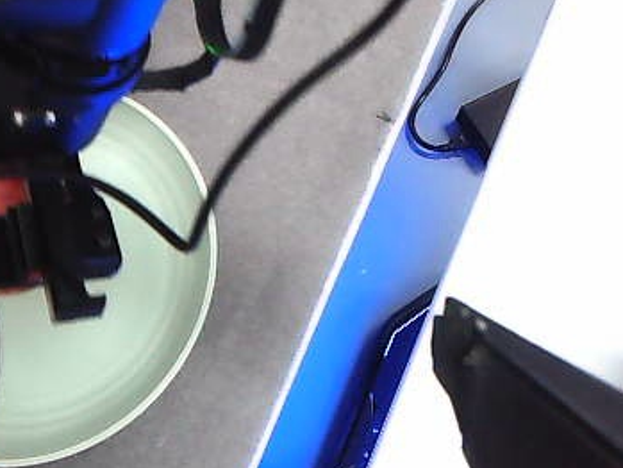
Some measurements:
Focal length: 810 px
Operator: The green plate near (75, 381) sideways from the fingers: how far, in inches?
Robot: The lateral move that lines the hand up with the green plate near (75, 381) is 2.8 in left.
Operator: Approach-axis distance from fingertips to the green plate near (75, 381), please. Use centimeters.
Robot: The forward distance from the fingertips along the approach axis to the green plate near (75, 381) is 23.1 cm.
